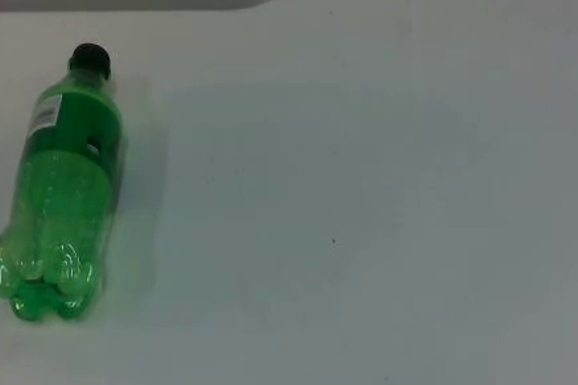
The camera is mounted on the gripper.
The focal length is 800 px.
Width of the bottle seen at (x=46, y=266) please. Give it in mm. I'd put it at 61 millimeters.
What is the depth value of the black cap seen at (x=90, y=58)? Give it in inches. It's 23.5 inches away.
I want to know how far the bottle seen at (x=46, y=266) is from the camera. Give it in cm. The depth is 46.5 centimeters.
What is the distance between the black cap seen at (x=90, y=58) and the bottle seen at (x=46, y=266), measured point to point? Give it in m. Somewhere around 0.207 meters.
